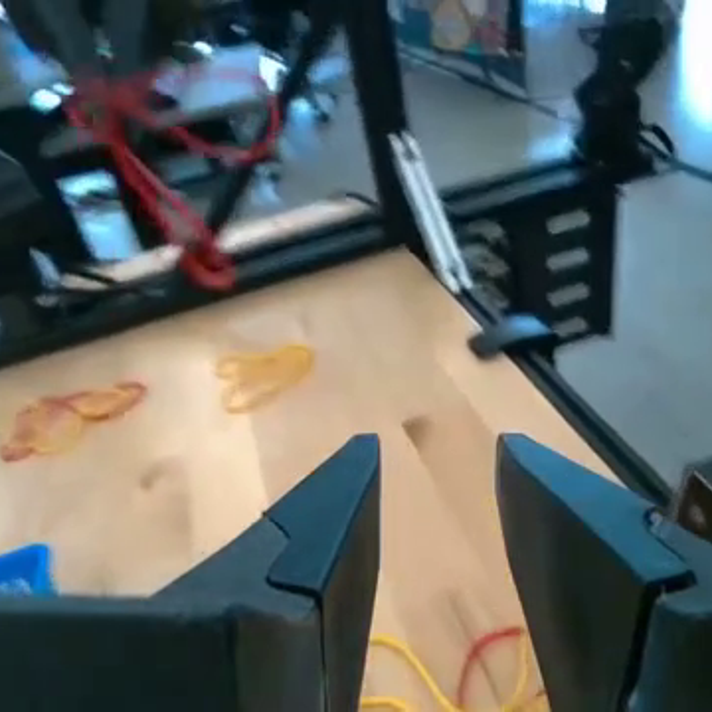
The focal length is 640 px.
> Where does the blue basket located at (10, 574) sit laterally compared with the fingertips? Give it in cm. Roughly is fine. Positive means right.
-19
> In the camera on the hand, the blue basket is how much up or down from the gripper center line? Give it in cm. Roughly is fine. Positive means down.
14
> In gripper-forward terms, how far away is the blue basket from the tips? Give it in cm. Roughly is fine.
15
